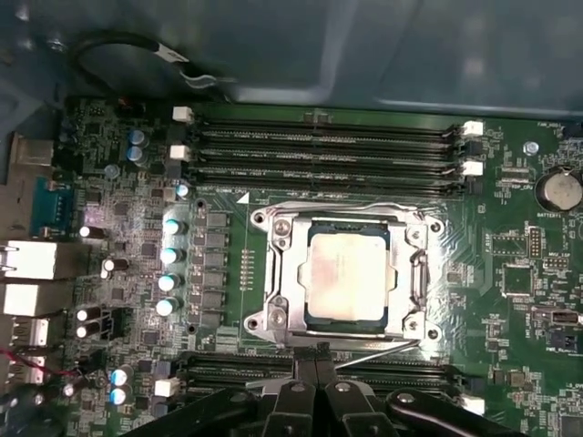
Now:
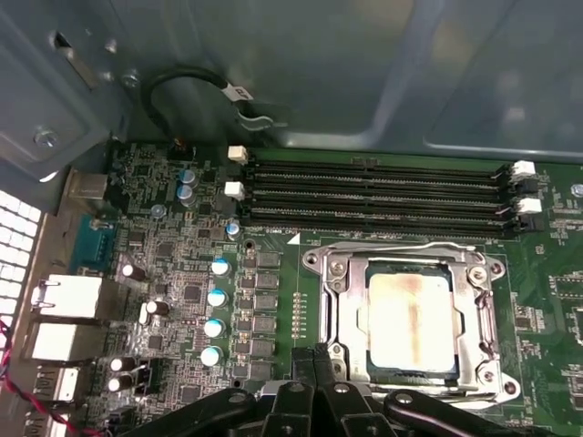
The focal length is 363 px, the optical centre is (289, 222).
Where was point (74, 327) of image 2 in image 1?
[36, 287]
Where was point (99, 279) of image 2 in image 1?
[54, 245]
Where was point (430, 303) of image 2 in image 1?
[366, 261]
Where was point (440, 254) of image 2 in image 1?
[382, 213]
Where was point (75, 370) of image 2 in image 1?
[45, 321]
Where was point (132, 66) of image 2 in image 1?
[54, 31]
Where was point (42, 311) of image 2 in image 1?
[6, 274]
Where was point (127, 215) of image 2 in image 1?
[82, 175]
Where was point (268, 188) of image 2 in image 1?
[217, 148]
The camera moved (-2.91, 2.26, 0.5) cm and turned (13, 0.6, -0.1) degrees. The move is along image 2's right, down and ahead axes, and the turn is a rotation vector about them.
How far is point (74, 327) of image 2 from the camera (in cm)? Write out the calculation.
Same point in image 1: (36, 287)
Lens distortion: small
Corrected for the turn = (36, 287) rotated by (-13, -0.6, 0.1) degrees = (12, 378)
Disparity in x = 12 − 74 = -62 px
Pixels from centre = 12 − 289 = -277 px
Depth = (focal length × move right − pixels from centre × move ahead) ÷ disparity = (363 × (-2.91) − (-277) × 0.5) ÷ (-62) = (-1056.33 − (-138.5)) ÷ (-62) = -917.83 ÷ (-62) = 14.8 cm
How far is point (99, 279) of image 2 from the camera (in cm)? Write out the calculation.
Same point in image 1: (54, 245)
Lens distortion: small
Corrected for the turn = (54, 245) rotated by (-13, -0.6, 0.1) degrees = (39, 330)
Disparity in x = 39 − 99 = -60 px
Pixels from centre = 39 − 289 = -250 px
Depth = (focal length × move right − pixels from centre × move ahead) ÷ disparity = (363 × (-2.91) − (-250) × 0.5) ÷ (-60) = (-1056.33 − (-125)) ÷ (-60) = -931.33 ÷ (-60) = 15.5 cm
